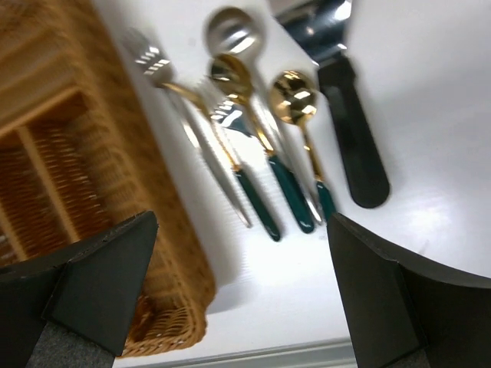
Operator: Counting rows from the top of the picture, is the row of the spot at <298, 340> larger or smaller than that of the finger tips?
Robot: Larger
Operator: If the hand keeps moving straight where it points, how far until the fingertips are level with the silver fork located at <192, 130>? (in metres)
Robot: 0.155 metres
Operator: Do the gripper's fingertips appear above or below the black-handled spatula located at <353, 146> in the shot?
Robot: Below
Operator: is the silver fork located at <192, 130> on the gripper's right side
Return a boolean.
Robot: False
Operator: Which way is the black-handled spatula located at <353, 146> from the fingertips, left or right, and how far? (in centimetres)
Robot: Right 8.9 centimetres
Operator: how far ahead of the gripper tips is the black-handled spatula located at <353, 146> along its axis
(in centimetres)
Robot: 10.3 centimetres
